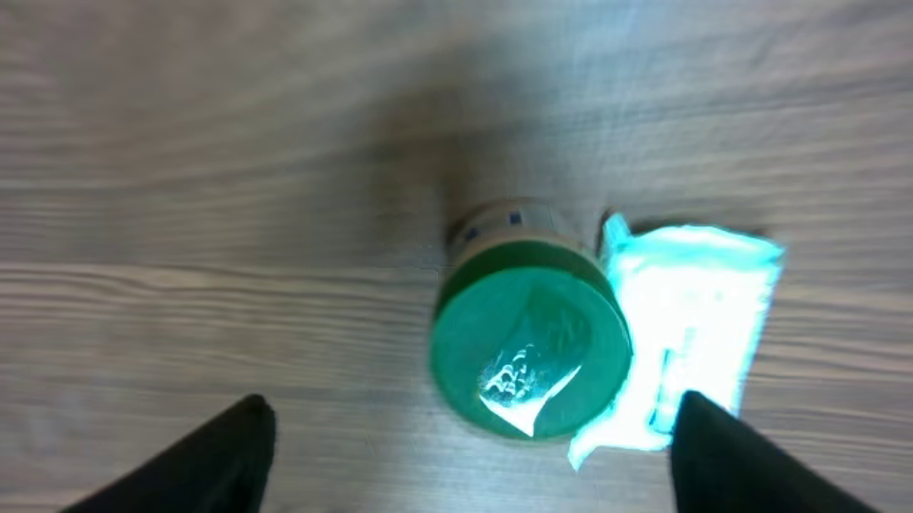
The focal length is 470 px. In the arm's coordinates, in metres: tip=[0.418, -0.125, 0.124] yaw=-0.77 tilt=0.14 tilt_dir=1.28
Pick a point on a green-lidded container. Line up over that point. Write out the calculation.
Green-lidded container: at (531, 341)
Going straight down, the gripper lands at: (466, 317)
Gap right in the picture ≈ 0.020 m
Gap up in the picture ≈ -0.007 m
Picture right, in the arm's axes = (cos(yaw), sin(yaw)) = (cos(-0.77), sin(-0.77)) = (0.718, -0.696)
Picture up, in the arm's axes = (-sin(yaw), cos(yaw)) = (0.696, 0.718)
Move = gap right × picture right + gap up × picture up = 0.020 × (0.718, -0.696) + (-0.007) × (0.696, 0.718) = (0.009, -0.019) m
Target = tip + move = (0.418, -0.125) + (0.009, -0.019) = (0.427, -0.144) m
Distance to move = √(0.009² + (-0.019)²) = 0.021 m
Already lined up (within 0.02 m)? 0.021 ≥ 0.02, so no
